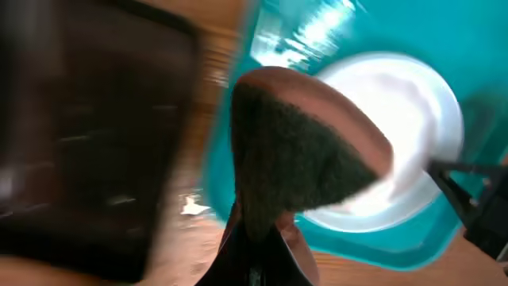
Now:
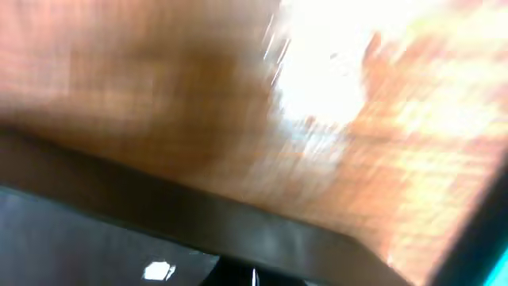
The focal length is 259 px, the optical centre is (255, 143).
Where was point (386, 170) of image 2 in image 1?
out of view
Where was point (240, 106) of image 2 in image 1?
out of view
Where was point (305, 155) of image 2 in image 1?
out of view
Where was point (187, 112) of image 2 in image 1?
out of view
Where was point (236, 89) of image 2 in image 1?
out of view
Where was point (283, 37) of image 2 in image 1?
out of view
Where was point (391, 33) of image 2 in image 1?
out of view
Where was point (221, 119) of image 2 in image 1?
out of view
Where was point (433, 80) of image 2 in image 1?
out of view
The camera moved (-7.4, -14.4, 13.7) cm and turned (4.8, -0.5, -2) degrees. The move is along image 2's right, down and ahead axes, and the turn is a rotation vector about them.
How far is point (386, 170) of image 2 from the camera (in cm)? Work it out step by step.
In image 1: out of view, so can't triangulate
Depth by eye: about 10.1 cm
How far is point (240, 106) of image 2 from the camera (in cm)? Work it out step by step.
In image 1: out of view, so can't triangulate
Depth by eye: about 9.4 cm
